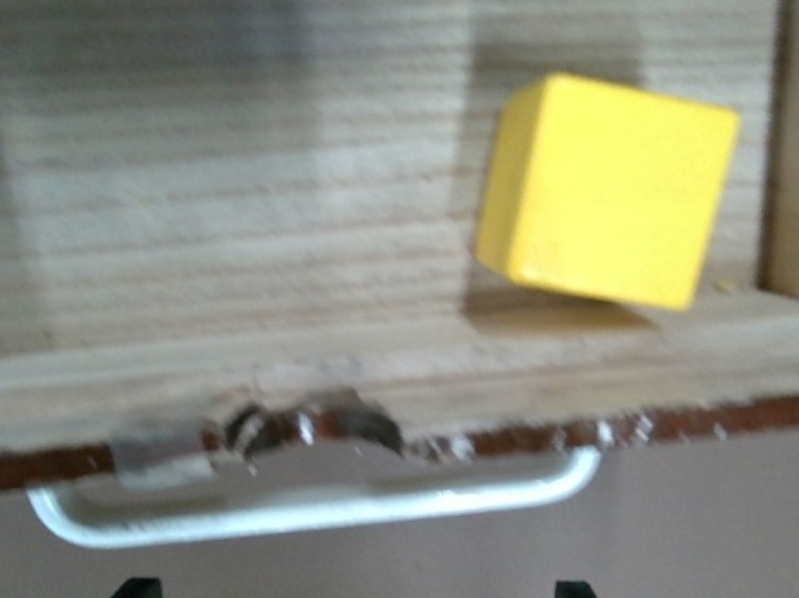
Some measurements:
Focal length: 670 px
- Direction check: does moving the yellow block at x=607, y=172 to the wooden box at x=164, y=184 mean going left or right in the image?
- Left.
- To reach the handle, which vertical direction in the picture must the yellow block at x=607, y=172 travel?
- Down.
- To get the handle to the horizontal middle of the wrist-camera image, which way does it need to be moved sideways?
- Left.
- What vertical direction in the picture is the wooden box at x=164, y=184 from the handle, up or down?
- Up.
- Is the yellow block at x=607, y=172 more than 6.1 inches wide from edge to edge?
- No.
